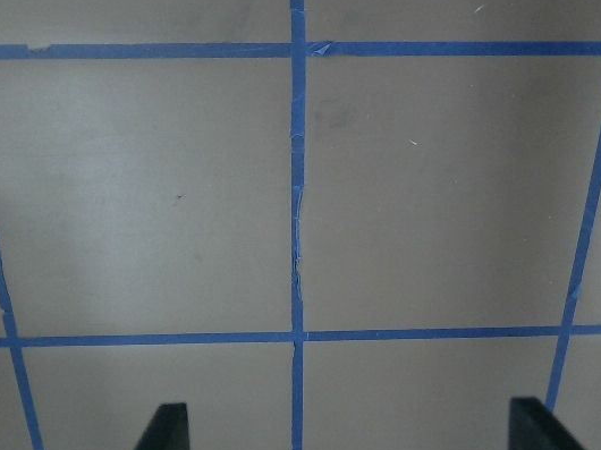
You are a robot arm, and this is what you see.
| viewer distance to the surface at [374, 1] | 362 millimetres |
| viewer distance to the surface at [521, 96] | 388 millimetres |
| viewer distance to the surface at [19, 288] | 431 millimetres |
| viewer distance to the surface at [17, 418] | 476 millimetres |
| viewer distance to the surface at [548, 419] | 129 millimetres |
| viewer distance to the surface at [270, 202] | 411 millimetres |
